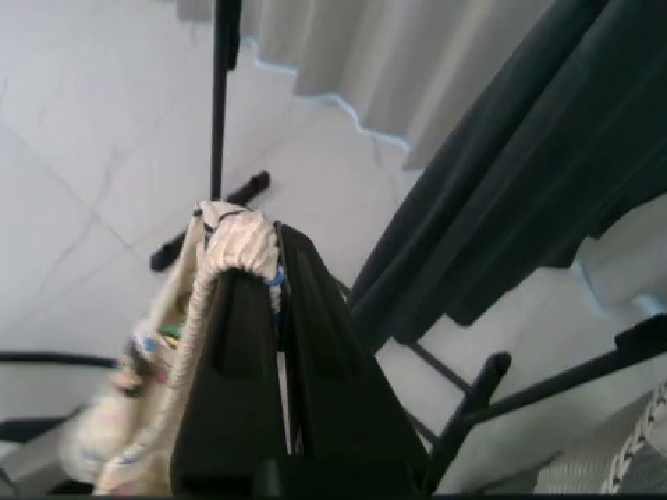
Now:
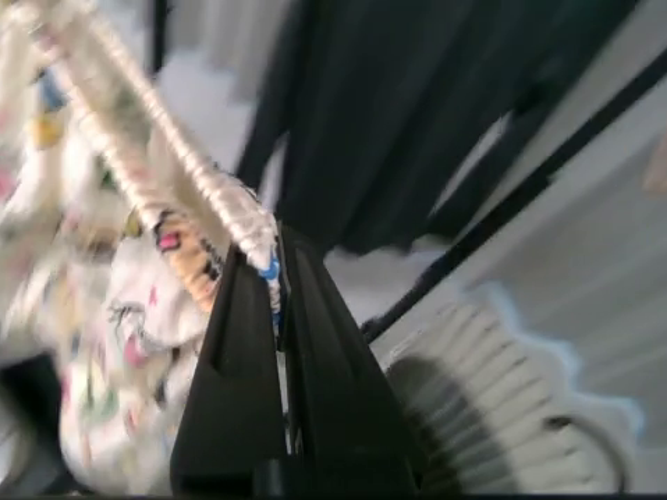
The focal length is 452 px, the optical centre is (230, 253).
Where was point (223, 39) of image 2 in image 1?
[285, 26]
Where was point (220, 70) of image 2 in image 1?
[282, 61]
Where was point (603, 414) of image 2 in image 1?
out of view
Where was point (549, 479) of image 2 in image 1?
out of view
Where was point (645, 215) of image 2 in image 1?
out of view
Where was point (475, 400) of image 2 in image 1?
out of view
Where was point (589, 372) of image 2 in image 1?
out of view
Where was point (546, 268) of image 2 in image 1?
out of view
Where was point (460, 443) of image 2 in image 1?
out of view
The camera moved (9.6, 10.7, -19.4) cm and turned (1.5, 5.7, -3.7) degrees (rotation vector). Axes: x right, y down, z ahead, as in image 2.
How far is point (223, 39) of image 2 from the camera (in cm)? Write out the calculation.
In image 1: (285, 26)
Lens distortion: small
Corrected for the turn = (285, 26) rotated by (-1.5, -5.7, 3.7) degrees = (253, 45)
Disparity in x = 253 - 223 = 30 px
Pixels from centre = 253 - 230 = 23 px
Depth = (focal length · move right - pixels from centre · move ahead) / disparity = (452 · 9.6 - 23 · (-19.4)) / 30 = (4339.2 - (-446.2)) / 30 = 4785.4 / 30 = 159.5 cm
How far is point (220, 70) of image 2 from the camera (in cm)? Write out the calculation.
In image 1: (282, 61)
Lens distortion: small
Corrected for the turn = (282, 61) rotated by (-1.5, -5.7, 3.7) degrees = (248, 78)
Disparity in x = 248 - 220 = 28 px
Pixels from centre = 248 - 230 = 18 px
Depth = (focal length · move right - pixels from centre · move ahead) / disparity = (452 · 9.6 - 18 · (-19.4)) / 28 = (4339.2 - (-349.2)) / 28 = 4688.4 / 28 = 167.4 cm
